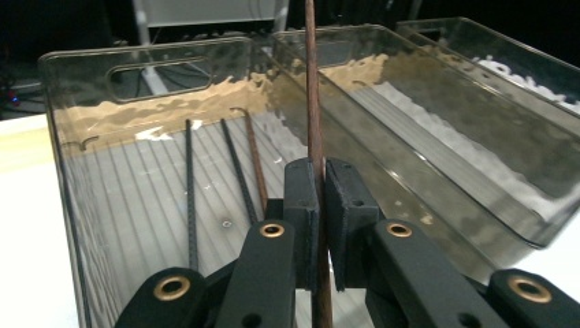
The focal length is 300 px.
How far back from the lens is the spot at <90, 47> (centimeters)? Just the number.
116.4

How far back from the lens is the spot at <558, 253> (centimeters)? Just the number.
24.6

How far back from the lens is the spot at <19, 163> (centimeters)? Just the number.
23.9

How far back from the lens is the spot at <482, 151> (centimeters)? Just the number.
30.4

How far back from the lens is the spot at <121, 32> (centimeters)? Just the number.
133.6

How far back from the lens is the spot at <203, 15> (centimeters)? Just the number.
141.4

